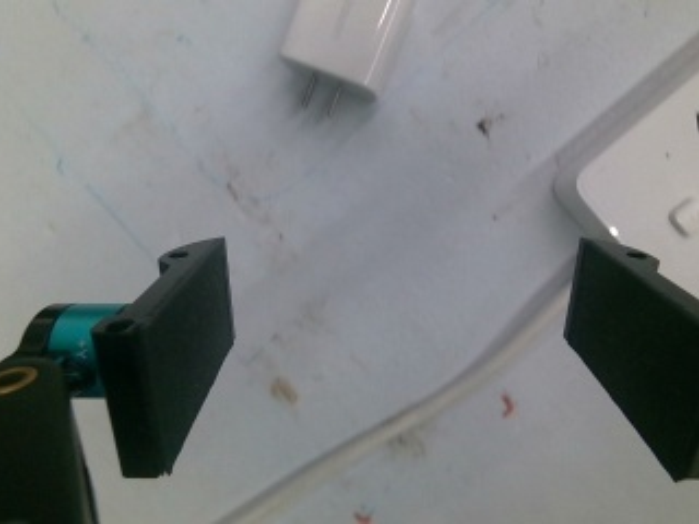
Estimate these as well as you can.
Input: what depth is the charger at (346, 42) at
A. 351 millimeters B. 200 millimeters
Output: B
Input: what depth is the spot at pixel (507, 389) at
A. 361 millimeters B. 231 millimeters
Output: B
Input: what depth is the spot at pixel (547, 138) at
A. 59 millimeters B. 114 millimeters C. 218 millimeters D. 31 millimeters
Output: C
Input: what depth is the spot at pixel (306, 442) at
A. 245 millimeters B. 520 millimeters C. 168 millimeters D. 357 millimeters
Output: A
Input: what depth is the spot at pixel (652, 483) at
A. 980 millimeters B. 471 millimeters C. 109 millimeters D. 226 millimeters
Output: D
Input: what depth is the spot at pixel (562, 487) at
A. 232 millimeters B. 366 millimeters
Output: A
